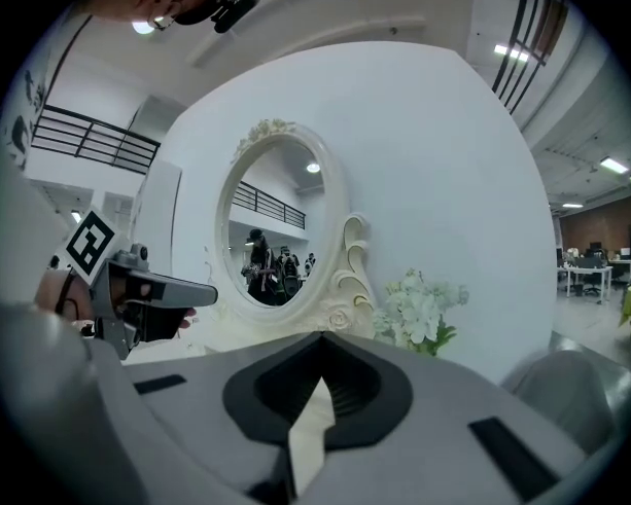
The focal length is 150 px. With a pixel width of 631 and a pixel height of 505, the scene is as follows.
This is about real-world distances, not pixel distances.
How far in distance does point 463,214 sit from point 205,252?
0.88 meters

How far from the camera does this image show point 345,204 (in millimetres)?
341

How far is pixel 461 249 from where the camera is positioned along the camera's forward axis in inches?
10.68

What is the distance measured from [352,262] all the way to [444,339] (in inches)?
9.25

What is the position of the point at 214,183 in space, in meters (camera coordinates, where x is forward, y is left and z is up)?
(0.622, 0.471, 0.320)

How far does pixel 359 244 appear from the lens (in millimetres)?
322

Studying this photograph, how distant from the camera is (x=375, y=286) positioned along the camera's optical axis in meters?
0.34

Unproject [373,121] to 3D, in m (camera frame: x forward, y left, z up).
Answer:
(0.353, -0.163, 0.378)

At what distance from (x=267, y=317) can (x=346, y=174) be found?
1.484 feet

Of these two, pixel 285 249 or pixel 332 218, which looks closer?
pixel 332 218

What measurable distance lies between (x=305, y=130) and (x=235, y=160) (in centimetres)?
31.3

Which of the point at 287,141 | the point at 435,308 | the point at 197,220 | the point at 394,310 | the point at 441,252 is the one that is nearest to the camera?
the point at 435,308

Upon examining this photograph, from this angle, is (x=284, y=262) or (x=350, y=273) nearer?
(x=350, y=273)

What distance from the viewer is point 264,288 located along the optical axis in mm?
476

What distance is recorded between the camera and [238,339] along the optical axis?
44.2 centimetres

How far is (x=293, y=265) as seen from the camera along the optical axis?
1.413ft

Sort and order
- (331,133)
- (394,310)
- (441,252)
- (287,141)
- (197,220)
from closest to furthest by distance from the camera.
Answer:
(394,310), (441,252), (331,133), (287,141), (197,220)

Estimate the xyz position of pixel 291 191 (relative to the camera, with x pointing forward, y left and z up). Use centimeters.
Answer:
(46.7, 7.5, 19.0)

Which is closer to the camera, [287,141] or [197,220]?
[287,141]

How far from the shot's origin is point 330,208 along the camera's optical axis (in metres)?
0.35

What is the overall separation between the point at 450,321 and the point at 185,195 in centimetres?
127.6

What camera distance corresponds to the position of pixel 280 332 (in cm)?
41.5

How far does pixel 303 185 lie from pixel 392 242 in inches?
11.84
